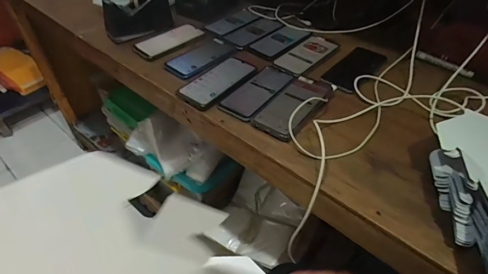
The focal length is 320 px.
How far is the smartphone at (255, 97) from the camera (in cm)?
61.5
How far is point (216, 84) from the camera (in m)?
0.633
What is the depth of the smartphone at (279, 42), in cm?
75.7
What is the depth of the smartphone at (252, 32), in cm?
79.3
